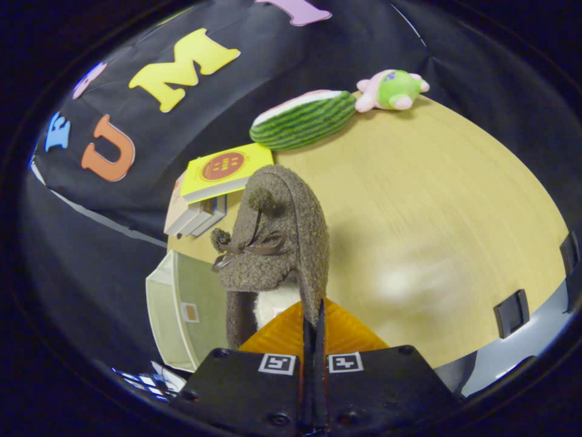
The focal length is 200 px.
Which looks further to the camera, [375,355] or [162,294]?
[162,294]

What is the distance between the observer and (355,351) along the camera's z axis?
0.070 meters

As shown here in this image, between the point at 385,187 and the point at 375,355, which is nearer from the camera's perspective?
the point at 375,355

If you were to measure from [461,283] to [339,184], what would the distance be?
12.14 inches

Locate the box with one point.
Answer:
(175, 315)

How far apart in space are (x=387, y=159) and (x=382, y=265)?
0.248 m

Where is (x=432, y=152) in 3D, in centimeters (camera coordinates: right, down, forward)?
(28.2, -15.7, 29.6)

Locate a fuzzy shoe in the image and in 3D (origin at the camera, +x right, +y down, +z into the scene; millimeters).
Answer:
(281, 243), at (-7, 20, 137)

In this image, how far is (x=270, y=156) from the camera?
20.36 inches

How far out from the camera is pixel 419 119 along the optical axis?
0.349m

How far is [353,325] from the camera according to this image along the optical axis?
0.096 metres

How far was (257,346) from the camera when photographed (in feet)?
0.263

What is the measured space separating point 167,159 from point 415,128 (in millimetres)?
857

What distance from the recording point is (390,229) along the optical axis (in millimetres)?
279

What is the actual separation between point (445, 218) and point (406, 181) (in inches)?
4.28

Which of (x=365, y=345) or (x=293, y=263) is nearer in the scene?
(x=365, y=345)

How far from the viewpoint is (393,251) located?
25.9cm

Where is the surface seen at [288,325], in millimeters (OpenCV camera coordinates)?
(-3, 75, 103)

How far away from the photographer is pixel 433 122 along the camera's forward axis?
32.3 cm
